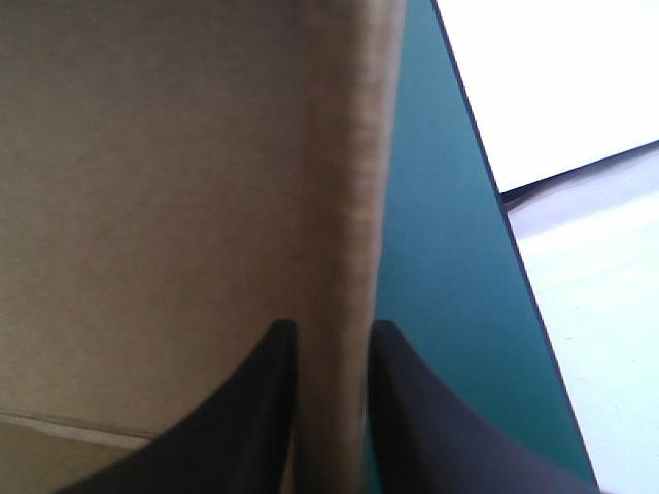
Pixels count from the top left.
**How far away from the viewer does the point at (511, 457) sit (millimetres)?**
68 millimetres

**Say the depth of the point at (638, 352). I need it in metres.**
0.274 metres

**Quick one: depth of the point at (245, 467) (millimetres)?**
65 millimetres

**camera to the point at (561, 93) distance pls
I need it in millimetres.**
278 millimetres

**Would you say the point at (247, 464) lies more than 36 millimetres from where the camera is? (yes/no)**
yes

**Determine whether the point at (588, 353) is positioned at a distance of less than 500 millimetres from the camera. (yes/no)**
yes

